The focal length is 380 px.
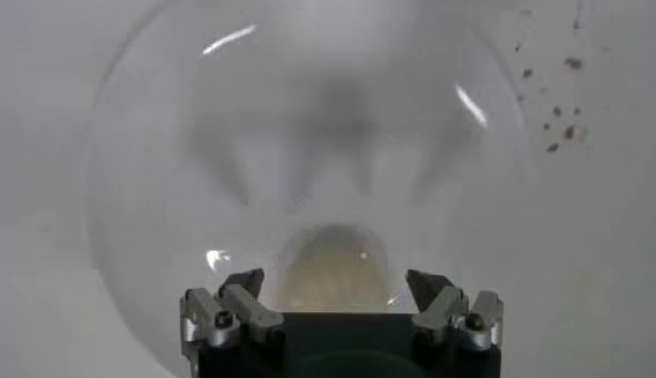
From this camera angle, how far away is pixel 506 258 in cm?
31.2

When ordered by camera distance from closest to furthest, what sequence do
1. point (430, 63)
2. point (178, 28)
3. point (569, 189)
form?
point (178, 28)
point (430, 63)
point (569, 189)

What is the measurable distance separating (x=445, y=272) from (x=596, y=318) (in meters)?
0.145

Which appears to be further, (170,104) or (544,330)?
(544,330)

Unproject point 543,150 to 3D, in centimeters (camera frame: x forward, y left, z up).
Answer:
(31.5, -17.8, 3.1)

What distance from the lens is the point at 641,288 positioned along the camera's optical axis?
13.05 inches

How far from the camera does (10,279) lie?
26.6 cm

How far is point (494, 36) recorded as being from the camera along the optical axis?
0.304 meters

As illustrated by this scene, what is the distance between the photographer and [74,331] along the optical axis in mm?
273

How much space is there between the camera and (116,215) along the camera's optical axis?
26.4cm

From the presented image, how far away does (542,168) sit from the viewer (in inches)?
12.41

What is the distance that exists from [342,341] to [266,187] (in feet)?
0.519

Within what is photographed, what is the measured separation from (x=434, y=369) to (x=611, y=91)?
1.005 feet

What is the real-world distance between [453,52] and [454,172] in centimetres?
9.1

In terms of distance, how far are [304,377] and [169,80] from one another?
0.219m

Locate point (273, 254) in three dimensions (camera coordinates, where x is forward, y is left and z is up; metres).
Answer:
(0.288, 0.042, -0.050)

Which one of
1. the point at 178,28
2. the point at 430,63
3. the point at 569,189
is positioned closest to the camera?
the point at 178,28

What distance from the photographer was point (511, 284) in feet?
1.035

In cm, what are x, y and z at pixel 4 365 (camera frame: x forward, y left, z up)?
(26.8, 23.6, -12.9)

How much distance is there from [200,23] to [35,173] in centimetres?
16.2

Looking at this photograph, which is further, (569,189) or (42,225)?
(569,189)

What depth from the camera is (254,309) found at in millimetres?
158
